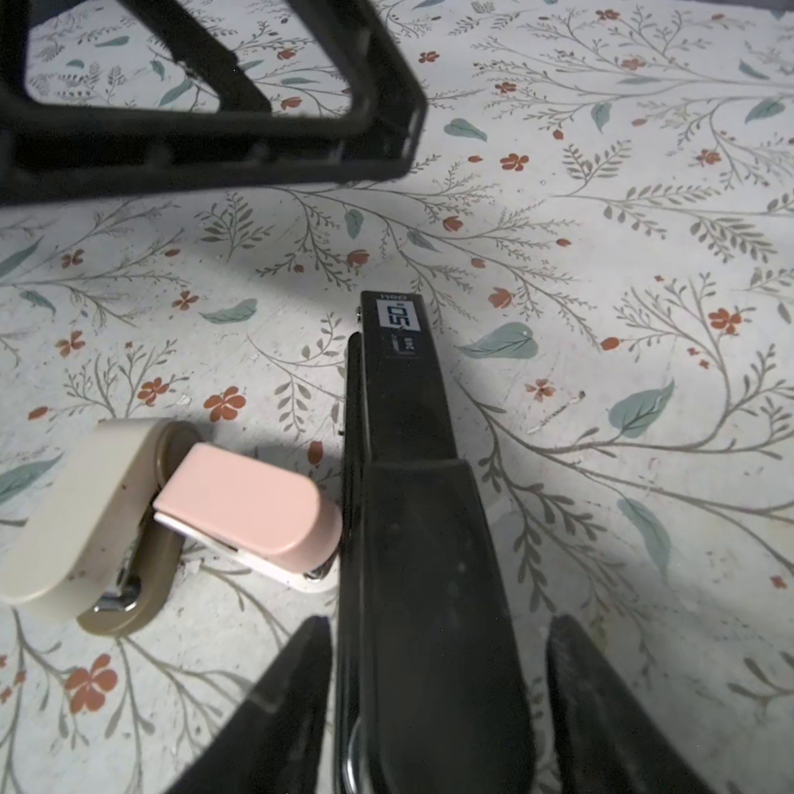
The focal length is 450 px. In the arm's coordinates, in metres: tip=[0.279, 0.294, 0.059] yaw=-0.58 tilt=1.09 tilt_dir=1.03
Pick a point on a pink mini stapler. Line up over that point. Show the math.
Pink mini stapler: at (249, 509)
Going straight down, the gripper lands at: (436, 641)
Error right in the picture ~ -0.054 m
Error up in the picture ~ 0.033 m
Picture right, in the arm's axes = (cos(yaw), sin(yaw)) = (cos(-0.58), sin(-0.58)) = (0.836, -0.548)
Picture up, in the arm's axes = (-sin(yaw), cos(yaw)) = (0.548, 0.836)
Move = error right * picture right + error up * picture up = -0.054 * (0.836, -0.548) + 0.033 * (0.548, 0.836) = (-0.027, 0.057) m
Target = tip + move = (0.279, 0.294) + (-0.027, 0.057) = (0.252, 0.351) m
Distance to move = sqrt((-0.027)**2 + 0.057**2) = 0.063 m
Lined up to begin with (within 0.02 m)? 0.063 >= 0.02, so no
